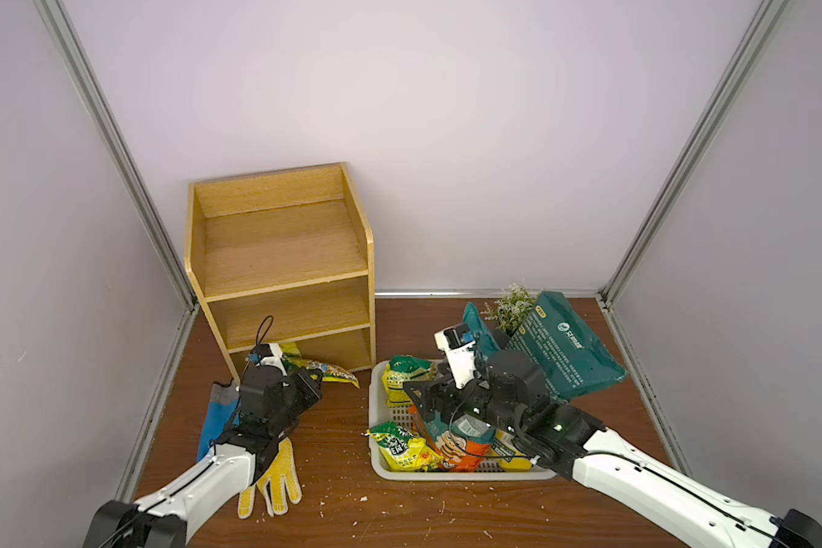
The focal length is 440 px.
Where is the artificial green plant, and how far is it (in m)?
(509, 311), 0.967 m
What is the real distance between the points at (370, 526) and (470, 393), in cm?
37.3
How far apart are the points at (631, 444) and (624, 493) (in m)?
0.058
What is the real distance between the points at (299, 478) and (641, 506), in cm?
61.5
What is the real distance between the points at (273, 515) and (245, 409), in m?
0.289
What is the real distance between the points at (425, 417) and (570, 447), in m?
0.214
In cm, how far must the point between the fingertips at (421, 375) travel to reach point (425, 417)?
10.0
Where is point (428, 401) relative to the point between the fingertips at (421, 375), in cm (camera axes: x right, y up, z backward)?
0.0, -2.9, 9.8
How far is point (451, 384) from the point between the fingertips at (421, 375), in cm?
10.6
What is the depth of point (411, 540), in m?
0.827
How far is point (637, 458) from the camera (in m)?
0.501
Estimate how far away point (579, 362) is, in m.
0.754
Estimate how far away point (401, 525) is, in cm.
85.0
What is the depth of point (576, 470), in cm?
53.0
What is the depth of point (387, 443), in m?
0.831
